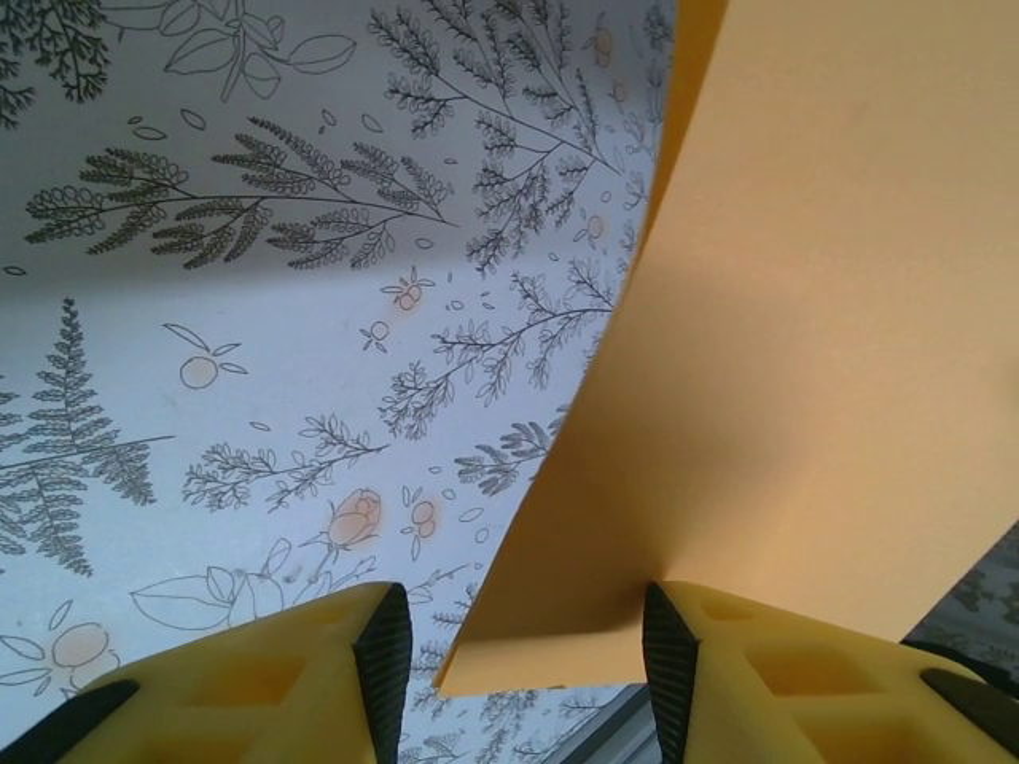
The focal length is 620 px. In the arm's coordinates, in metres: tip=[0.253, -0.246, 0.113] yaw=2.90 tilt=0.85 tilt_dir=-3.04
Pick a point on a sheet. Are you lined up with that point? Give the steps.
Sheet: pixel (796, 352)
Where the gripper would land if lowered vertically: (527, 609)
Gap right in the image: about 0.008 m
Gap up in the image: about 0.041 m
Image right, in the arm's axes = (cos(yaw), sin(yaw)) = (cos(2.90), sin(2.90)) = (-0.971, 0.239)
Image up, in the arm's axes = (-sin(yaw), cos(yaw)) = (-0.239, -0.971)
Move = gap right * image right + gap up * image up = 0.008 * (-0.971, 0.239) + 0.041 * (-0.239, -0.971) = (-0.018, -0.038) m
Target = tip + move = (0.253, -0.246) + (-0.018, -0.038) = (0.235, -0.284) m
Distance to move = sqrt((-0.018)^2 + (-0.038)^2) = 0.042 m
Lined up (within 0.02 m)? 0.042 >= 0.02, so no
